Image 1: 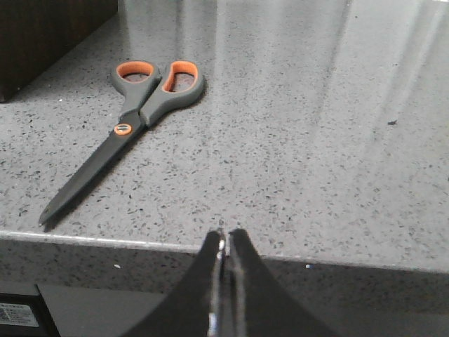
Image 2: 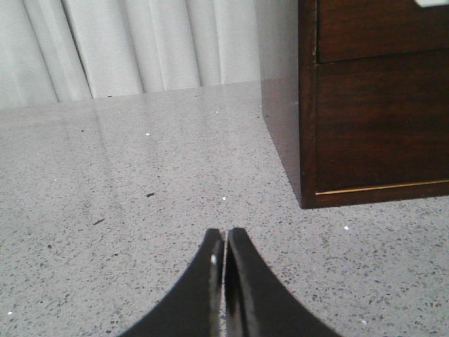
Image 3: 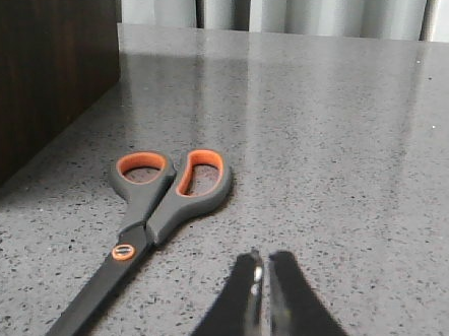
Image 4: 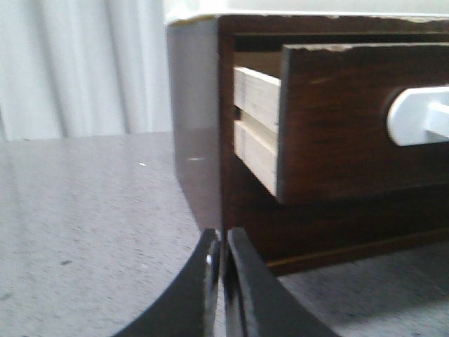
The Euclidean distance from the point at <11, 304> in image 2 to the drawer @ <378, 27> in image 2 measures 29.6 cm.
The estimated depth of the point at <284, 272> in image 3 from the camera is 10.0 cm.
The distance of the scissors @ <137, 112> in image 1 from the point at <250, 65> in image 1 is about 14.9 cm.
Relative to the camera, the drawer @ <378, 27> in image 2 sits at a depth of 22.7 cm.
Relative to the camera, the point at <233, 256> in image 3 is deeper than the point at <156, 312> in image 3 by 3.5 cm.
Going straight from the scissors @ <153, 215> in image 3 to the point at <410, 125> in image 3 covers 26.1 cm.
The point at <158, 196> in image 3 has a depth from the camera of 29.5 cm.
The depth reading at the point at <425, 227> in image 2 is 24.5 cm.
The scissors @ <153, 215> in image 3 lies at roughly 27.6 cm from the camera.
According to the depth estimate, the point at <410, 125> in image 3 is 42.8 cm from the camera.
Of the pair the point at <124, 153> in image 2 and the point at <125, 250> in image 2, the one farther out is the point at <124, 153> in image 2.
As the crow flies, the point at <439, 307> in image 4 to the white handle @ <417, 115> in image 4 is 17.6 cm.
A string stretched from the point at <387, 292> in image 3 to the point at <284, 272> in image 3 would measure 15.8 cm.
